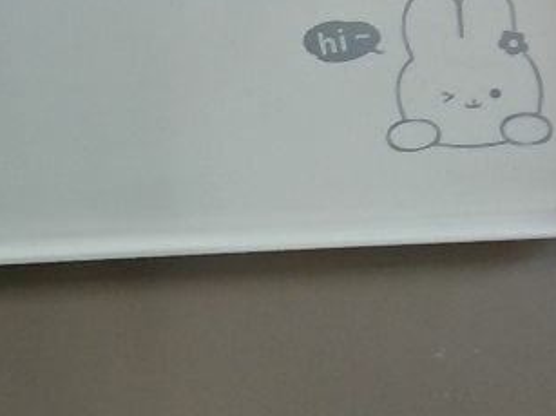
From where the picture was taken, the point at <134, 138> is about 30.7 cm away.
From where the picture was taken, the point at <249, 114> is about 31.2 cm away.
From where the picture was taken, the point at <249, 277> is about 30.2 cm away.
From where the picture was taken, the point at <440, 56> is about 32.1 cm away.
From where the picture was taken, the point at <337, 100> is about 31.5 cm away.
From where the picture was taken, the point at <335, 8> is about 32.2 cm away.
